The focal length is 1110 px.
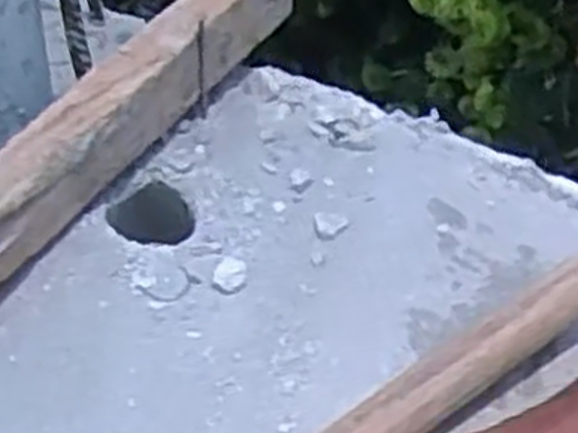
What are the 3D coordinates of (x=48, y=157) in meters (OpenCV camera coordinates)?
(-0.146, -0.036, 0.669)

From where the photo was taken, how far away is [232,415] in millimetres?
632

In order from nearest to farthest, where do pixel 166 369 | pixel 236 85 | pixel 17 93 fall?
pixel 166 369 → pixel 17 93 → pixel 236 85

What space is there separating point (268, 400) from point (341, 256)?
11.7cm

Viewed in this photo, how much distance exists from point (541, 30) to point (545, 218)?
0.625m

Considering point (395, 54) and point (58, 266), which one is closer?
point (58, 266)

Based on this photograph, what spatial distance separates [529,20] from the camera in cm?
128.9

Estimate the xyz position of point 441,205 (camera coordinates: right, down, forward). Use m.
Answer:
(0.099, -0.007, 0.748)

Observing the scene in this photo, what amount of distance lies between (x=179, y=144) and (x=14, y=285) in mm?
161

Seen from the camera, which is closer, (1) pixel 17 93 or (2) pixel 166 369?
(2) pixel 166 369

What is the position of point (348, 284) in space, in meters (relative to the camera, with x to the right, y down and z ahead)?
(0.037, 0.042, 0.697)

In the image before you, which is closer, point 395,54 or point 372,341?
point 372,341

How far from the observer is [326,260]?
2.325 feet

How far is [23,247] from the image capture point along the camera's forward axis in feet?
2.188

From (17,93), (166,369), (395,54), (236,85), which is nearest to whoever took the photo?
(166,369)

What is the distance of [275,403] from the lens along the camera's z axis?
0.637 m

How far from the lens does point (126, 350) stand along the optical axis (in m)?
0.662

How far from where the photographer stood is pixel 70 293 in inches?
27.10

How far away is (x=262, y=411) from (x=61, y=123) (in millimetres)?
219

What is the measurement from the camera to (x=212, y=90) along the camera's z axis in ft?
2.663

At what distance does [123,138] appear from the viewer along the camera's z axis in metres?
0.721

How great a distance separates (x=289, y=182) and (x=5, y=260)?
0.200 metres

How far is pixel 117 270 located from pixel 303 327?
125mm
